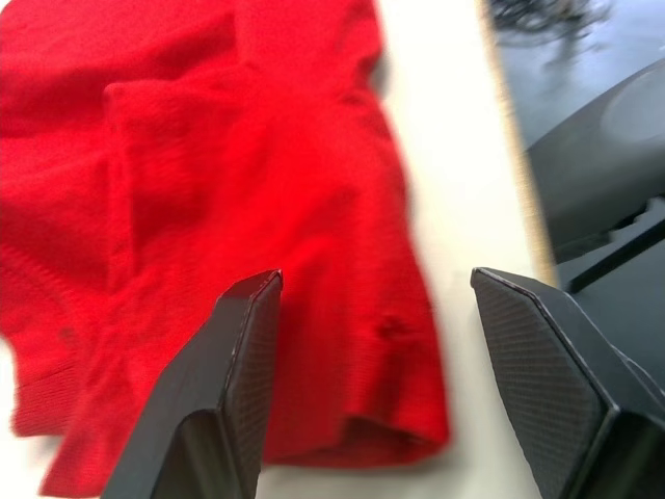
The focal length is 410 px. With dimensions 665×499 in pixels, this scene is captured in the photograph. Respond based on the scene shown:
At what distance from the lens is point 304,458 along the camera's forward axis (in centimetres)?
8.5

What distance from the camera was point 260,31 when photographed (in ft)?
0.48

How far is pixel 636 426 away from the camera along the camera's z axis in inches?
2.08

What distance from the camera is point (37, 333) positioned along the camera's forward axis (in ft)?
0.34

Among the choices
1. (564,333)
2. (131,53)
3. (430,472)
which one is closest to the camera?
(564,333)

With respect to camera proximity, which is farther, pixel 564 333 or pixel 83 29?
pixel 83 29

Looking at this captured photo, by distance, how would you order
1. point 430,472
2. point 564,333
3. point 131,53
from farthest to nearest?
point 131,53 > point 430,472 > point 564,333

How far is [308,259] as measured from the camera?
0.10 metres

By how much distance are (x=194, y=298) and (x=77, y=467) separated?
0.04m

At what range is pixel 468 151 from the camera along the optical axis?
0.14 m

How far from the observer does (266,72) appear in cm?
13.7

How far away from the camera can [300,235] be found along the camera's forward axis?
4.06 inches

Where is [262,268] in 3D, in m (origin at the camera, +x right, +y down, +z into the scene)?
(-0.017, 0.005, 0.102)

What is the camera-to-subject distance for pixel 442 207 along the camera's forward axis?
12.8 cm

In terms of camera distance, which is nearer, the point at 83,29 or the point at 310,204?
the point at 310,204

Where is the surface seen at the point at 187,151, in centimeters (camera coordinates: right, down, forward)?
(-4.0, -2.8, 11.6)

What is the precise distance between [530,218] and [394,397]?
7.3 cm

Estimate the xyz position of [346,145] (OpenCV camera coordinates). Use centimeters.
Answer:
(0.5, -2.9, 11.4)

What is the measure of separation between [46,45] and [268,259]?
141 millimetres

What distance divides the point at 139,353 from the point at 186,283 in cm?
2.0

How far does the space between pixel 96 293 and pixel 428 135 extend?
117 millimetres

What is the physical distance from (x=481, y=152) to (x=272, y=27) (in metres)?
0.09

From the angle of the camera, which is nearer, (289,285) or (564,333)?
(564,333)
